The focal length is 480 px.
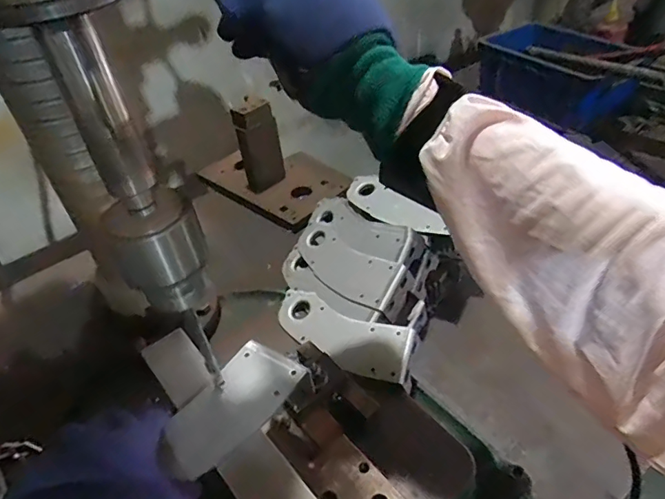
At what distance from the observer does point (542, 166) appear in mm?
257

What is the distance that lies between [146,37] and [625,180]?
109.6 centimetres

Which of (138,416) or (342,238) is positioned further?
(342,238)

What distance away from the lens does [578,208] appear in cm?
24.6

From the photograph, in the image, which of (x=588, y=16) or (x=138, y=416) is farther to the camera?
(x=588, y=16)

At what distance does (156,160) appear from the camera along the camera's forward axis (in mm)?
1272

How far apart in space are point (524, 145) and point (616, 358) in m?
0.122

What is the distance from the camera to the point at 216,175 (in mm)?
971

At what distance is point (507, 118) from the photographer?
0.278 metres

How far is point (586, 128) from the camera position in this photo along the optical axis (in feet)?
3.357

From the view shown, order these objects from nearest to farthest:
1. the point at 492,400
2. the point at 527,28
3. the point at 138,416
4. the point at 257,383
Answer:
the point at 138,416 → the point at 257,383 → the point at 492,400 → the point at 527,28

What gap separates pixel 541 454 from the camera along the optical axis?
0.515 m

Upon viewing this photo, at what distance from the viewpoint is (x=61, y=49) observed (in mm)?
205

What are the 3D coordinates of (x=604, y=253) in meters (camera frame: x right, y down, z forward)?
(0.135, 0.002, 0.241)

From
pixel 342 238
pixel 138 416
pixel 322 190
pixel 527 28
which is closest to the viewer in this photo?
pixel 138 416

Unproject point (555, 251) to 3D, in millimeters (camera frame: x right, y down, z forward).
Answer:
(118, 1, 256)

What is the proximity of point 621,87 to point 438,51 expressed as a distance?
3.493 feet

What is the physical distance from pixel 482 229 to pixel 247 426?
0.717ft

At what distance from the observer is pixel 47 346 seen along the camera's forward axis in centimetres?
68.5

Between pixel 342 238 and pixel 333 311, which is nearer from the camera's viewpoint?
pixel 333 311

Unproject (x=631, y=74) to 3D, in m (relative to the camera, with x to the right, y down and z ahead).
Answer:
(0.505, -0.296, 0.817)

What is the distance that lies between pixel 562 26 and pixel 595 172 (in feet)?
3.511

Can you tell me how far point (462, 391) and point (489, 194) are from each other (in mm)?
362
